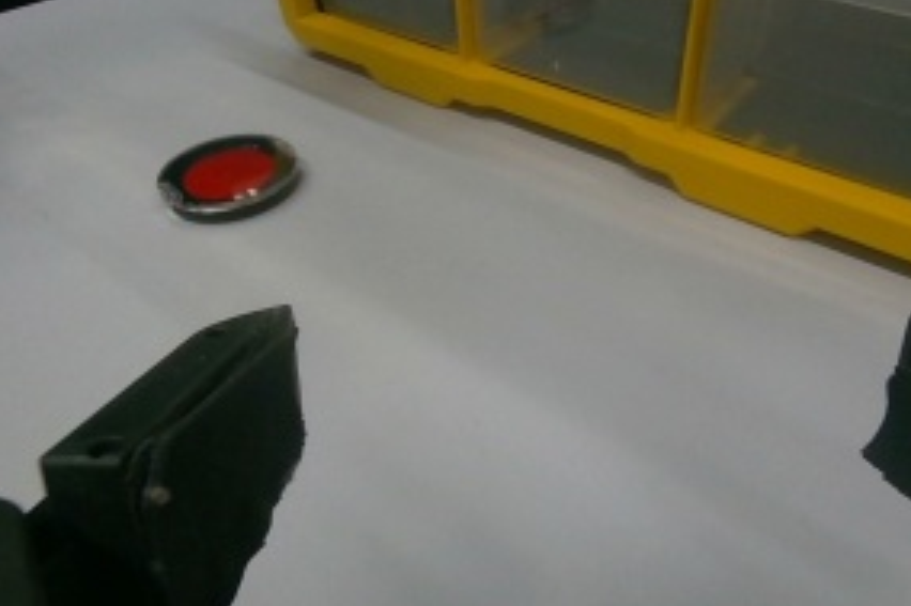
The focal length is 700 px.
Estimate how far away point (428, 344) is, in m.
0.243
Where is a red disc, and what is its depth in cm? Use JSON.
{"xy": [226, 174], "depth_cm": 31.3}
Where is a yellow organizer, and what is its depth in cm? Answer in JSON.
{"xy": [851, 75], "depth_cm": 24.2}
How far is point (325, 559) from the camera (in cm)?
18.7
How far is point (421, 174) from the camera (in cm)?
32.2
